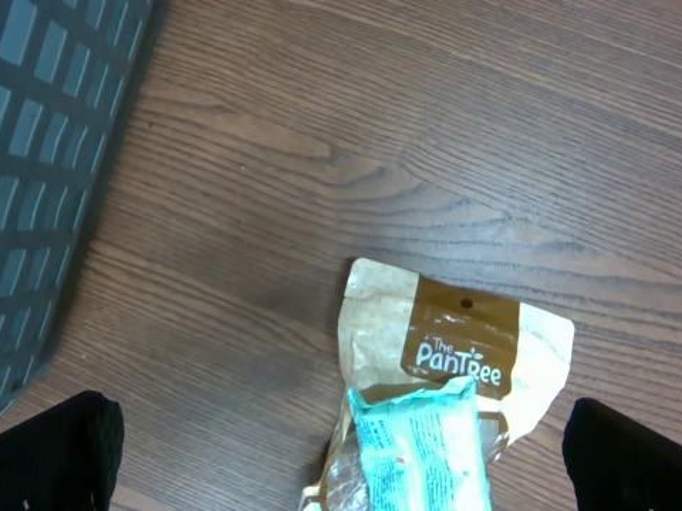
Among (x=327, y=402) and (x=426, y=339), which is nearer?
(x=426, y=339)

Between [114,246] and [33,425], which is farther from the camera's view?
[114,246]

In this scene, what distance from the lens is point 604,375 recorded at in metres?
0.317

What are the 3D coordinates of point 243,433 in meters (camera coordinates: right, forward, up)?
(-0.069, 0.327, -0.127)

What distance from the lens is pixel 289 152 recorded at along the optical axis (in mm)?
320

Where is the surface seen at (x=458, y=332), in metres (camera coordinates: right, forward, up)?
(0.072, 0.283, -0.047)

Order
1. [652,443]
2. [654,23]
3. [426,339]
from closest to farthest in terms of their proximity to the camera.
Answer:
[652,443], [426,339], [654,23]

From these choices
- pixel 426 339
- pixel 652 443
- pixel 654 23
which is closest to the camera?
pixel 652 443

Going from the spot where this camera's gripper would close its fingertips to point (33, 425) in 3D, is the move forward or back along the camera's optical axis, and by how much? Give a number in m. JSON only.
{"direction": "back", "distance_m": 0.020}

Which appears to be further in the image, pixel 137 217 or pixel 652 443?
pixel 137 217

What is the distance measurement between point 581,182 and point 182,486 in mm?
353

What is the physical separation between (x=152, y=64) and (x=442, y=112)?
0.674 feet

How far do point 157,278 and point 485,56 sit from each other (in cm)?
27.6

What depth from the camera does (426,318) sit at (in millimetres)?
286

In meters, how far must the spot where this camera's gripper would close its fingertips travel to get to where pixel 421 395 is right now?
0.188

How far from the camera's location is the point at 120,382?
329 millimetres

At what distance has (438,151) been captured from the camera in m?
0.317

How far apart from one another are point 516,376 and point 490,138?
0.158 metres

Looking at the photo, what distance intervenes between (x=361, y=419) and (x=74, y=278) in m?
0.220

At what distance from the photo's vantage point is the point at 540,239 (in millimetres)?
316

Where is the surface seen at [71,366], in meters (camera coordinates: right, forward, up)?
(-0.194, 0.329, -0.081)

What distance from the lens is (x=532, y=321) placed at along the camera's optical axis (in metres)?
0.298

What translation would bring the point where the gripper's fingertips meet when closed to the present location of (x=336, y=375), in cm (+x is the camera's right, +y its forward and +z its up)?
(-0.2, 22.8, -5.0)

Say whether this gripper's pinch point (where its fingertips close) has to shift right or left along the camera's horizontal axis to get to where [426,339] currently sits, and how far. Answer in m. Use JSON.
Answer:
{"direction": "right", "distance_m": 0.054}

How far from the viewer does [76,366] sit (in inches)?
12.96

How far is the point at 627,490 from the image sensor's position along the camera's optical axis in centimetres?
7.7

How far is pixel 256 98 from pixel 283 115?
0.022 m
